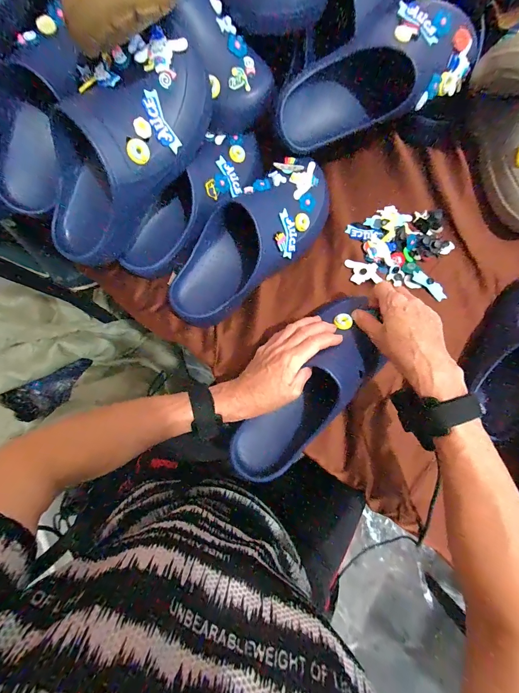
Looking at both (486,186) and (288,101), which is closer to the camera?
(288,101)

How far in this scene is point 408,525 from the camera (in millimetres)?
386

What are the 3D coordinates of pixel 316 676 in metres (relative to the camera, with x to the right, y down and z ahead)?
(0.037, 0.214, 0.190)

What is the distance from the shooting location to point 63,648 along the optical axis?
0.513ft

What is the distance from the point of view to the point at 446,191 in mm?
487

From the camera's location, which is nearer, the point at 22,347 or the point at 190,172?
the point at 190,172

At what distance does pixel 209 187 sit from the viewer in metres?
0.418

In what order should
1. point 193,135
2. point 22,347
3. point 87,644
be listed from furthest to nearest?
point 22,347, point 193,135, point 87,644

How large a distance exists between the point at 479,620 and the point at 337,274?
1.334 feet

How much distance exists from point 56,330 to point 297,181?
0.834 meters

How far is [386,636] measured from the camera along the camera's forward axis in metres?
0.854

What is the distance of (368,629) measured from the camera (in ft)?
2.890

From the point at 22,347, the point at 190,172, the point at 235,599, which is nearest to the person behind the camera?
the point at 235,599

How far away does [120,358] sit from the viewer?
911mm

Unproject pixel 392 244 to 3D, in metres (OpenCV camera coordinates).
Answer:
(0.208, -0.159, 0.456)

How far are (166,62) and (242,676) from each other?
1.800 ft

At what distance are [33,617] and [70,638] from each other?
0.035 metres

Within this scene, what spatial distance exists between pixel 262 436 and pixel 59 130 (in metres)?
0.453

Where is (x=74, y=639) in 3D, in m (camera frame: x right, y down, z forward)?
(-0.102, 0.161, 0.161)

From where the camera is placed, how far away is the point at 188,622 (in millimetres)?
193

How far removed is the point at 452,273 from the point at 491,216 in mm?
122

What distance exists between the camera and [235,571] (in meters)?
0.242

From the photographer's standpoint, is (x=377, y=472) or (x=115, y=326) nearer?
(x=377, y=472)
